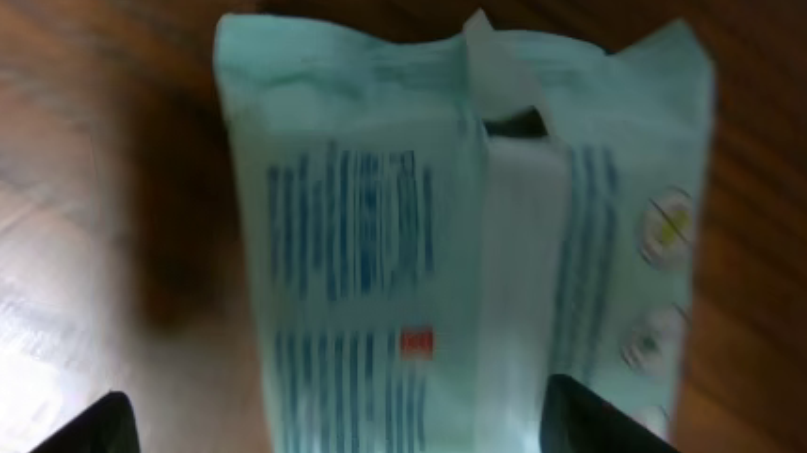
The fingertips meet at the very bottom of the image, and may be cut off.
### Fingertips to the wipes pack: how far?
0.038 m

